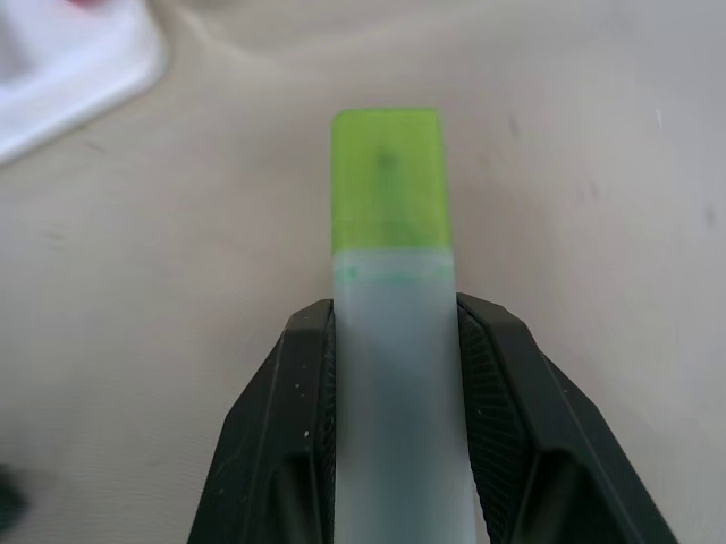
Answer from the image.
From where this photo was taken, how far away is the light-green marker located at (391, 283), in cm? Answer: 8.6
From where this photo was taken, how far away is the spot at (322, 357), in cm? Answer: 7.0
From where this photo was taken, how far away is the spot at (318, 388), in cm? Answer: 6.5
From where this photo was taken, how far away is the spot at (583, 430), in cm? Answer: 6.0
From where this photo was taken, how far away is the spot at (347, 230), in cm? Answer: 8.8
